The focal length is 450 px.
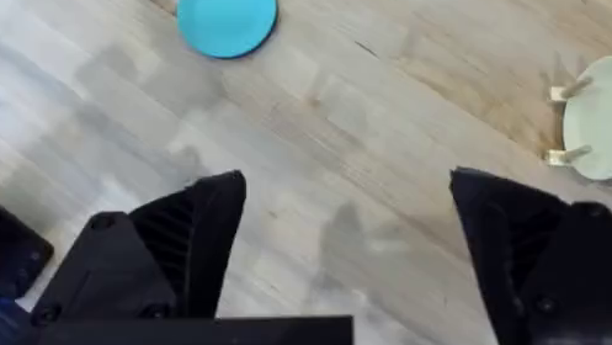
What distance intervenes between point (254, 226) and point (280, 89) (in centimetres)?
15.4

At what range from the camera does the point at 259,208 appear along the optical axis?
501 mm

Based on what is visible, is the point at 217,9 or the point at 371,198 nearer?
the point at 371,198

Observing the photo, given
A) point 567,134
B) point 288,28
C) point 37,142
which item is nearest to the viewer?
point 567,134

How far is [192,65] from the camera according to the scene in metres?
0.525

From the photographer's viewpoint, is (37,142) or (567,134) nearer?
(567,134)

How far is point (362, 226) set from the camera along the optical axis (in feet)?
1.584

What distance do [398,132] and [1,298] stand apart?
1.533 feet

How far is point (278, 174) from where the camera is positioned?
501 mm

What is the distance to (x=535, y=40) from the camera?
47.0 centimetres

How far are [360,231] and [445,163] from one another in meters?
0.117

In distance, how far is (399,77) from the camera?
19.24 inches

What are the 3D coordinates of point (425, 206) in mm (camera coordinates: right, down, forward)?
(128, 36, 475)

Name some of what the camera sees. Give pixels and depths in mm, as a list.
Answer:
- cream plate (605, 117): 386 mm
- light wooden rack (558, 158): 443 mm

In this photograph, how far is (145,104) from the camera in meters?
0.529

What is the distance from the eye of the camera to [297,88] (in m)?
0.505

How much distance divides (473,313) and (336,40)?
32.9cm

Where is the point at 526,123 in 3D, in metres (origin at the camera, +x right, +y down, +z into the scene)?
(0.237, -0.052, 0.465)
